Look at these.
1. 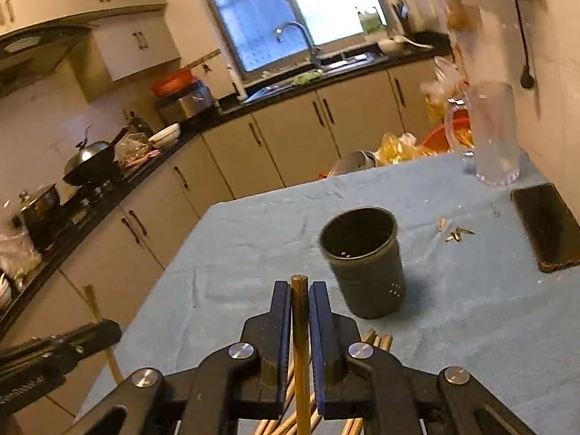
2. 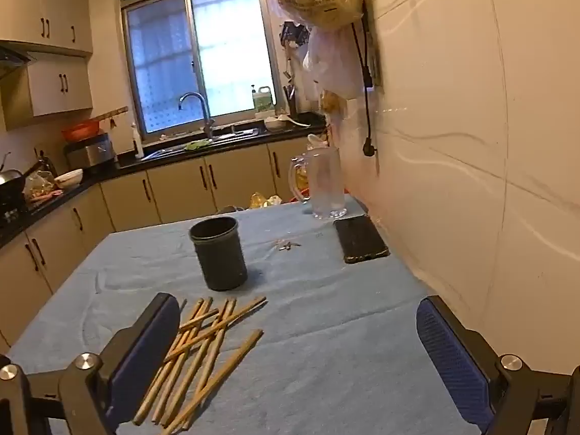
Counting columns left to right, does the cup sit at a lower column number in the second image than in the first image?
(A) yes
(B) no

A

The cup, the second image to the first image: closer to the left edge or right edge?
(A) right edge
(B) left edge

A

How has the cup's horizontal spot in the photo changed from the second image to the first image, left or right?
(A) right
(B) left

A

